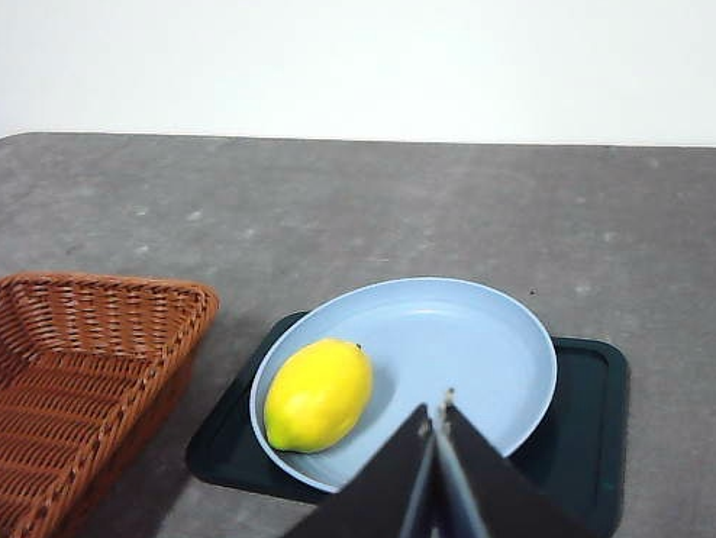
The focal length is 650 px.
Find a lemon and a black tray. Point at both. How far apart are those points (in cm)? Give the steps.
Lemon: at (318, 393), depth ≈ 38.2 cm
Black tray: at (592, 428), depth ≈ 40.6 cm
Offset across the image ≈ 16.8 cm
Depth offset = 40.6 - 38.2 = 2.4 cm
Total distance = sqrt(offset across the image^2 + depth offset^2) = sqrt(16.8^2 + 2.4^2) = 17.0 cm
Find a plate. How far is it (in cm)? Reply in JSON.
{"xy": [461, 341], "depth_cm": 46.9}
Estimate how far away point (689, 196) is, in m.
0.63
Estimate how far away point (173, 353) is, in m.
0.41
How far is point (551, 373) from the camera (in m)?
0.40
